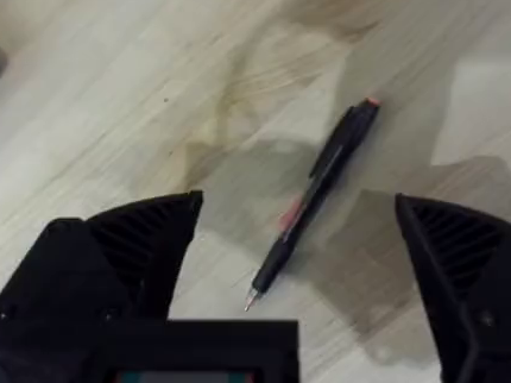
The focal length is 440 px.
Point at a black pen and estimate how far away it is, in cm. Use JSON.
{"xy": [349, 132], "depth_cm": 23.7}
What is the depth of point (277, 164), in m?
0.26
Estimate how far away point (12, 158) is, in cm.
28.2
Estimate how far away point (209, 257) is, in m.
0.27
